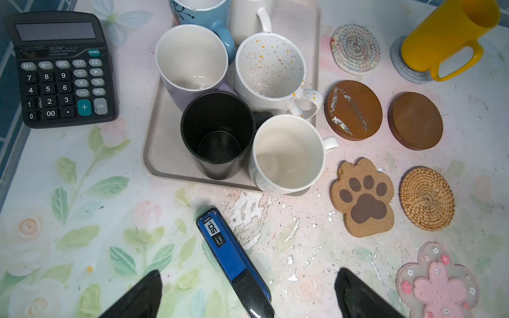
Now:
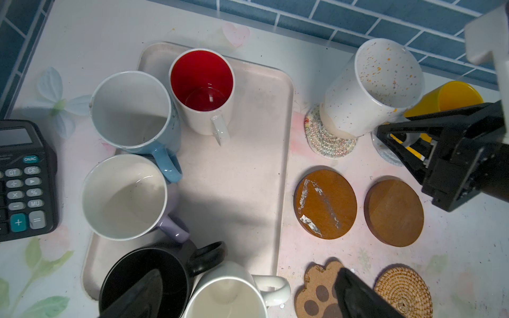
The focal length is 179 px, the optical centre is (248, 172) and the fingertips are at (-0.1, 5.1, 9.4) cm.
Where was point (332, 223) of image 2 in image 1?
[361, 125]
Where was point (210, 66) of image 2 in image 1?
out of view
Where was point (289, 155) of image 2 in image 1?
[319, 68]
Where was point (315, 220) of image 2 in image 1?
[346, 121]
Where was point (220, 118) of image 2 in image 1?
[265, 11]
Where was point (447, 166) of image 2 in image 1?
out of view
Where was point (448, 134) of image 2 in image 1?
out of view
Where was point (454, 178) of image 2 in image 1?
out of view
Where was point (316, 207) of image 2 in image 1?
[346, 111]
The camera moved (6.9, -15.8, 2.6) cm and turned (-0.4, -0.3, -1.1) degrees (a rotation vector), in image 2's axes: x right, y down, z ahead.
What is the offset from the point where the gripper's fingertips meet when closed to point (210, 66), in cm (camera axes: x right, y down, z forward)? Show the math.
Same point in image 1: out of view, so can't triangulate
Estimated depth ≈ 26.0 cm
Right of the camera ≈ -5.5 cm
Down from the camera ≈ -14.4 cm
From the fingertips = (right, down, depth) − fingertips = (-5.5, -14.4, 26.0) − (-0.1, 5.1, 9.4) = (-5.4, -19.5, 16.6) cm
Between the fingers? no
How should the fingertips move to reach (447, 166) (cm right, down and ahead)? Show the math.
Same point in image 1: out of view, so can't triangulate
Estimated depth ≈ 14.8 cm
Right of the camera = (x − centre x) × depth / focal length = (447 − 248) × 14.8 / 179 = 16.5 cm
Down from the camera = (y − centre y) × depth / focal length = (166 − 172) × 14.8 / 179 = -0.5 cm
From the fingertips = (right, down, depth) − fingertips = (16.5, -0.5, 14.8) − (-0.1, 5.1, 9.4) = (16.6, -5.6, 5.4) cm
Between the fingers? no
